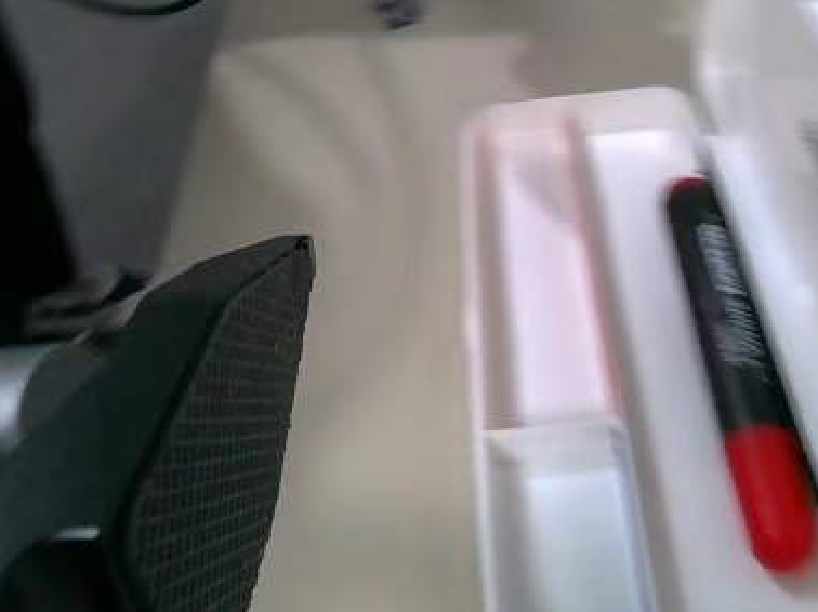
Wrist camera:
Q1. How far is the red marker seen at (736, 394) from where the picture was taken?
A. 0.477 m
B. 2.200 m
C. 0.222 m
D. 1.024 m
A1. C

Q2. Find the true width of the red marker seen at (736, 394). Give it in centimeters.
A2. 1.8 cm

